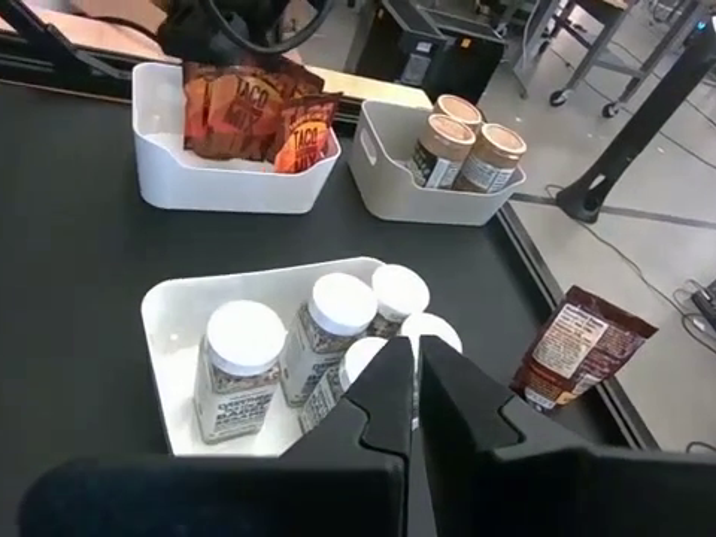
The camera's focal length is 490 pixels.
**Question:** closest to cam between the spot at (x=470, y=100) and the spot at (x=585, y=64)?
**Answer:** The spot at (x=470, y=100).

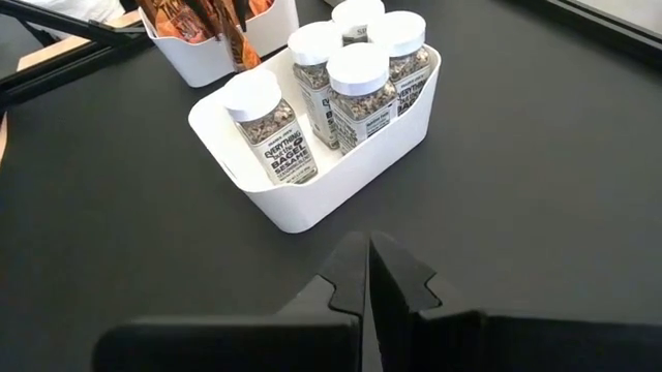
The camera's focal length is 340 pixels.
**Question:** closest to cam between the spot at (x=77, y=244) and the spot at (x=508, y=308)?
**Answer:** The spot at (x=508, y=308).

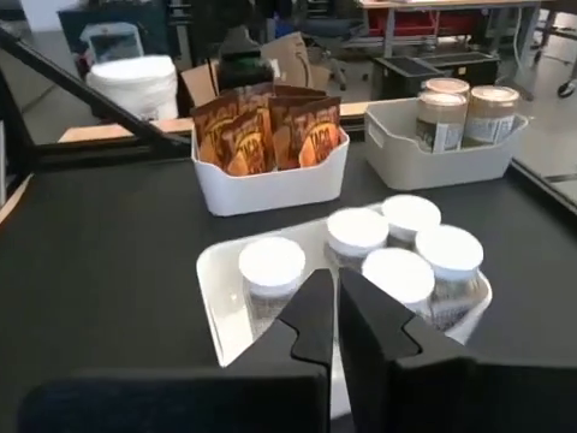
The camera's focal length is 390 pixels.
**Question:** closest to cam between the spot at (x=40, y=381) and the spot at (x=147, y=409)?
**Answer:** The spot at (x=147, y=409).

